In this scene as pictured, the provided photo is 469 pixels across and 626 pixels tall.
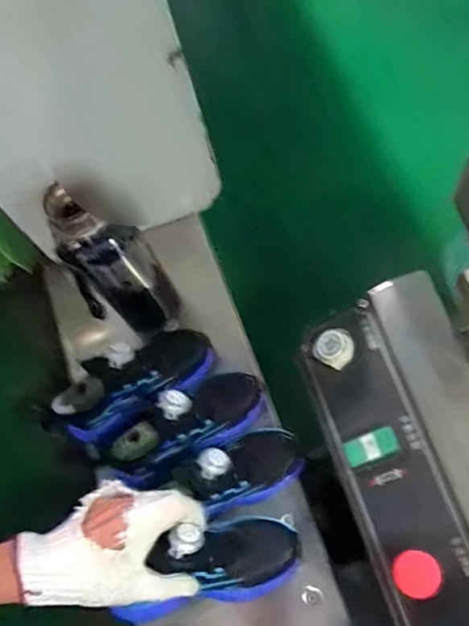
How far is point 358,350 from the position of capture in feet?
1.66

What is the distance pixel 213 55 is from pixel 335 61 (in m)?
0.48

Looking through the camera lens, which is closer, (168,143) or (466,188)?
(466,188)

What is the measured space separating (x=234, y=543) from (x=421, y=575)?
188 millimetres

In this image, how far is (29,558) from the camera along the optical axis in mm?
416

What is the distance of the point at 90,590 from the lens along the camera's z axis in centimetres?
41.2

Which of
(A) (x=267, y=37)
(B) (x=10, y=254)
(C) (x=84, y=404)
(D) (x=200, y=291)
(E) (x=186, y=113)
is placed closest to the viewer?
(C) (x=84, y=404)

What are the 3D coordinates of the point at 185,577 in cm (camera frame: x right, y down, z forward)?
(-4.5, 24.1, 43.7)

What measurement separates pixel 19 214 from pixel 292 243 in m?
1.33

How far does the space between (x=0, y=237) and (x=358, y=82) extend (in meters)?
1.48

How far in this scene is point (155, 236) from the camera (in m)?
0.81

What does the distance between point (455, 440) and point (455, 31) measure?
1741 mm

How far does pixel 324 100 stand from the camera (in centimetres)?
181.9

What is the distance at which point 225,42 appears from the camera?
62.14 inches

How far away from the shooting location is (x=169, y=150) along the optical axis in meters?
0.73

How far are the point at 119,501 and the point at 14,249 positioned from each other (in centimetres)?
45.1

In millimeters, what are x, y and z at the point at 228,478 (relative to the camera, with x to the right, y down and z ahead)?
(-5, 180, 529)

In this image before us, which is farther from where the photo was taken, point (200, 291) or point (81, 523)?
point (200, 291)

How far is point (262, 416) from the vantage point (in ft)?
2.10

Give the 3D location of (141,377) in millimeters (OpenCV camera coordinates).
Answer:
(-106, 83, 621)

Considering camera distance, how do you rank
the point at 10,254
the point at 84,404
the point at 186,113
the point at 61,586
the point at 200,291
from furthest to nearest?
the point at 200,291 → the point at 10,254 → the point at 186,113 → the point at 84,404 → the point at 61,586

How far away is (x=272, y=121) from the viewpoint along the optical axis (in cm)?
175.2

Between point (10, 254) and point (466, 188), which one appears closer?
point (466, 188)
